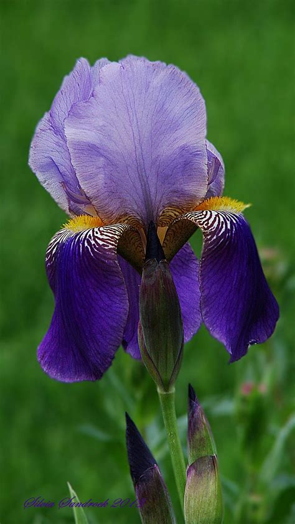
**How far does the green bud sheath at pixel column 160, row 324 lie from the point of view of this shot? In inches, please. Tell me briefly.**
17.4 inches, roughly.

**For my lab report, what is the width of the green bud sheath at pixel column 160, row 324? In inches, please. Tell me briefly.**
Approximately 0.6 inches.

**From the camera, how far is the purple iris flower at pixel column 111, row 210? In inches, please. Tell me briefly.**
18.1 inches or so.

